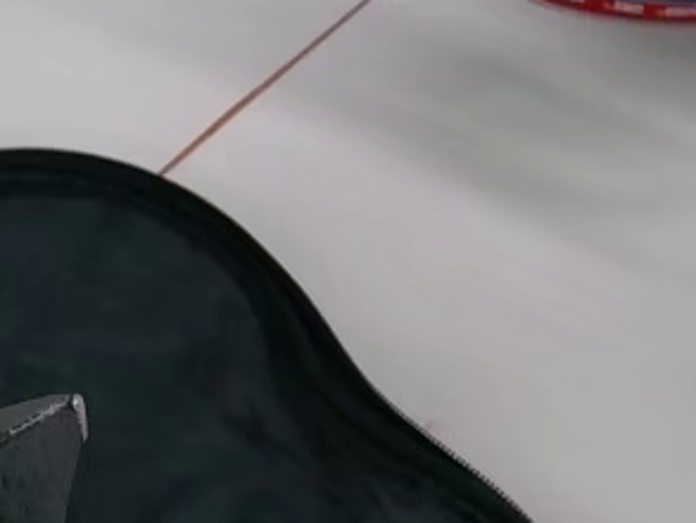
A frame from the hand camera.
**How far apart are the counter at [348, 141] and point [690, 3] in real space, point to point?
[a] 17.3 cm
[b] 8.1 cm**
[a]

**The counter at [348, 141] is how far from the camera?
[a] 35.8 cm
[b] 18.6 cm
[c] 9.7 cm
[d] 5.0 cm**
[a]

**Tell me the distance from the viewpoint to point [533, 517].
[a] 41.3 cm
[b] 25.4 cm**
[b]

